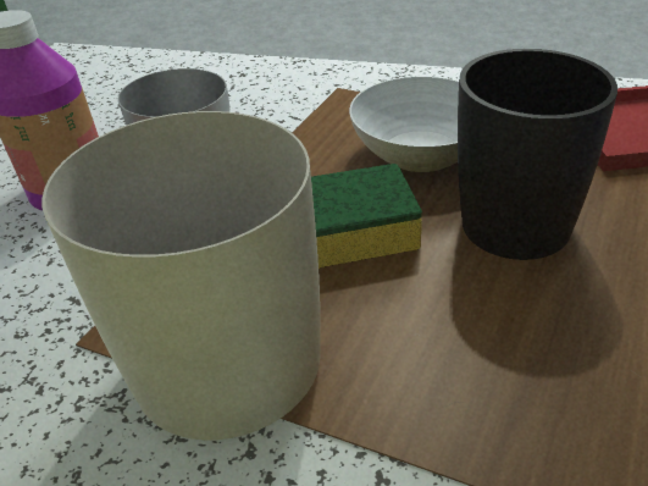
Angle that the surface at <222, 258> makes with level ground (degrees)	90
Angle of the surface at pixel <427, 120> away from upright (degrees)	46
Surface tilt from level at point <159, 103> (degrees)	82
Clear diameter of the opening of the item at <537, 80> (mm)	84
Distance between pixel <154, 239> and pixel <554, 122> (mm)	223
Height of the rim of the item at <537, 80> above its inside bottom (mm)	100
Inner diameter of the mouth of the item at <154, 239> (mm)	108
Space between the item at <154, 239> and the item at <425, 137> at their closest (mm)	133
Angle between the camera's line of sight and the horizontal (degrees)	39
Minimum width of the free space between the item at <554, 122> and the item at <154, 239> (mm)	112
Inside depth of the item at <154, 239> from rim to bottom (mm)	117
